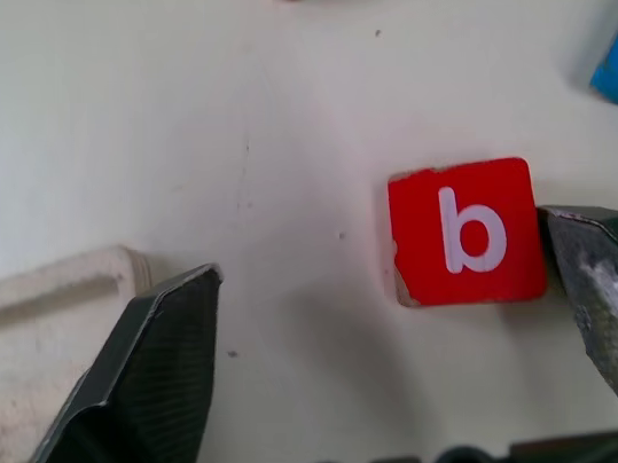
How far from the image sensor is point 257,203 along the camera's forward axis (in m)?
0.124

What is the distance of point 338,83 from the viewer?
0.411ft

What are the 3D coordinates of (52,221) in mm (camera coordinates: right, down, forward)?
(-74, -3, 132)

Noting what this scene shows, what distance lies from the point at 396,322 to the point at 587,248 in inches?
1.82

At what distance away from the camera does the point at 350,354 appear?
11.0 centimetres

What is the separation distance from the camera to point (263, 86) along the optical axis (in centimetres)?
12.9

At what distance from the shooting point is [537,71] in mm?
115

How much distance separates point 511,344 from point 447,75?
71 millimetres

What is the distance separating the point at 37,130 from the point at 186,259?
0.213 ft

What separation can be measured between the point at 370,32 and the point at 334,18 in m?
0.012

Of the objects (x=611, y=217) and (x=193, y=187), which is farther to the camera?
(x=193, y=187)

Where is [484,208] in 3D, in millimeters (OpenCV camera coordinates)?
(38, -5, 98)

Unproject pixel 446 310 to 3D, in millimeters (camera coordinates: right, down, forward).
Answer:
(33, 19, 108)

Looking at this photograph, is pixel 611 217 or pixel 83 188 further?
pixel 83 188

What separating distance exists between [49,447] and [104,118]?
0.341 feet

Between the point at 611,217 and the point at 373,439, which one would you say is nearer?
the point at 611,217

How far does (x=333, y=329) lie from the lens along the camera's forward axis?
11.2 centimetres

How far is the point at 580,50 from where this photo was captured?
0.114m

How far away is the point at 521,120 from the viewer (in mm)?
114

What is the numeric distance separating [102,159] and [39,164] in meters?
0.020

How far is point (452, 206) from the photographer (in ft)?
0.327
